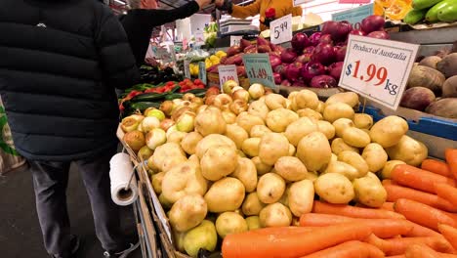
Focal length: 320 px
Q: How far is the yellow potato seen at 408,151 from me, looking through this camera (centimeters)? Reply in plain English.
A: The distance from the camera to the yellow potato seen at 408,151 is 60.4 cm.
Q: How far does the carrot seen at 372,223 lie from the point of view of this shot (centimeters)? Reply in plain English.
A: The range from the camera to the carrot seen at 372,223 is 49.2 cm.
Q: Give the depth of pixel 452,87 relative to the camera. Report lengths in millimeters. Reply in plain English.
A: Seen from the camera, pixel 452,87 lies at a depth of 671 mm.
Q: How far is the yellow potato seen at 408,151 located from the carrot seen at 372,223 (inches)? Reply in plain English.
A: The distance of the yellow potato seen at 408,151 from the carrot seen at 372,223 is about 7.5 in.
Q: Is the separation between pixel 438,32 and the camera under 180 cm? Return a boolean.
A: True
